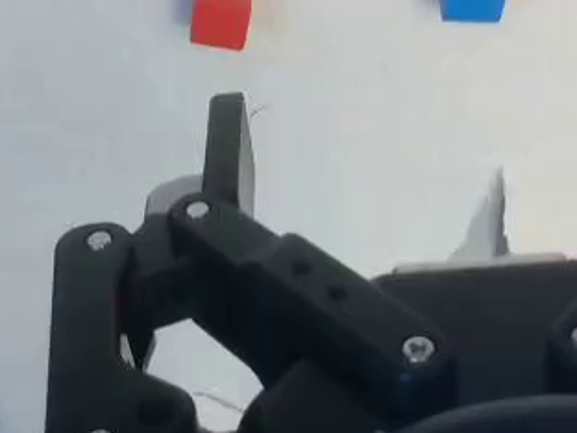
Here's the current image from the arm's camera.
**Question:** The point at <30, 134> is how far from the camera? Answer in a sentence.
**Answer:** The distance from the camera to the point at <30, 134> is 67.5 centimetres.

**Question:** From where this photo was taken, how far away is the point at <540, 115>? Answer in a sentence.
**Answer:** From where the picture was taken, the point at <540, 115> is about 66.0 centimetres away.

**Question:** Give the depth of the point at <520, 219> relative to the camera. Answer in a sentence.
**Answer:** The depth at the point at <520, 219> is 72.2 centimetres.

**Question:** How distant is the point at <542, 121> from the point at <540, 115>? Answer in a sentence.
**Answer:** Taking depth into account, the point at <540, 115> and the point at <542, 121> are 0.4 centimetres apart.

**Question:** How far is the point at <307, 4> from where the picture was taken? Answer in a sentence.
**Answer:** The distance from the camera to the point at <307, 4> is 60.6 centimetres.

